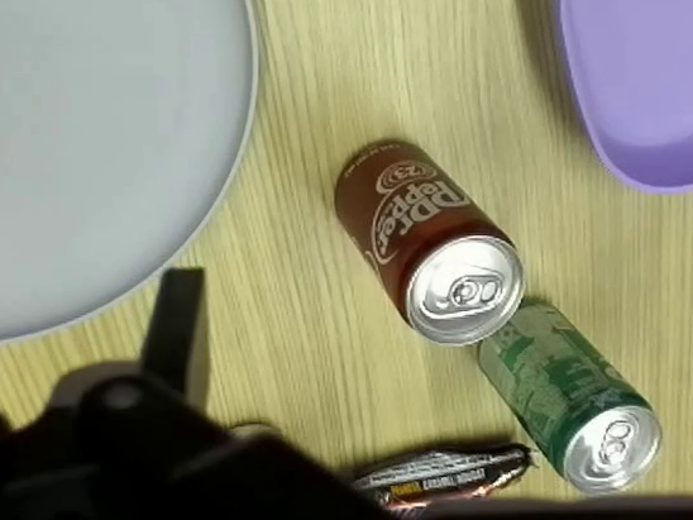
How far away does the surface at x=490, y=372 sit from the point where this was shot? Tell me briefly.
Somewhere near 53.1 cm.
At what distance from the camera does the dark red Dr Pepper can located at x=426, y=238 appear? Tell me briefly.
39.4 cm, roughly.
Tell me the distance between the dark-wrapped candy bar located at x=452, y=475 and the surface at x=430, y=94. Tell me briefly.
It comes to 24.1 cm.
Distance from camera: which is greater, the dark-wrapped candy bar located at x=452, y=475 or the green can located at x=565, y=396? Tell me briefly.
That would be the dark-wrapped candy bar.
How far is the dark red Dr Pepper can located at x=426, y=238 located from the green can located at x=565, y=396? Tell me briefly.
About 13.0 cm apart.
Give me the depth of the surface at x=430, y=94. Tell me briefly.
It's roughly 46.4 cm from the lens.
Is the separation between the surface at x=65, y=42 and the camera under 20 cm?
No
the depth at the surface at x=414, y=413? Tell me briefly.
Close to 56.5 cm.
